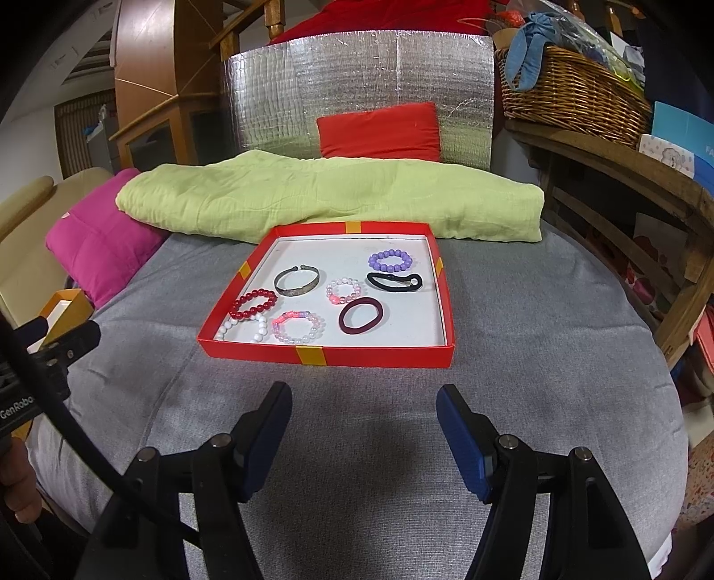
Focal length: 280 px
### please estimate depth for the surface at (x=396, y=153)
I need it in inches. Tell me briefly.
Estimated at 30.0 in.

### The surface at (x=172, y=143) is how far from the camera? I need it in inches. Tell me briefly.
Approximately 26.7 in.

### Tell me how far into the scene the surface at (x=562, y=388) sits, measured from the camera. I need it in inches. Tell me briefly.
Approximately 8.5 in.

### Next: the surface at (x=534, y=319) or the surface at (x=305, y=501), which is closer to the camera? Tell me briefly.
The surface at (x=305, y=501).

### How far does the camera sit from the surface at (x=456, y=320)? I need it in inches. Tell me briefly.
Looks like 11.8 in.

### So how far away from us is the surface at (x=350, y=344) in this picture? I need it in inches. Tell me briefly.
About 10.9 in.

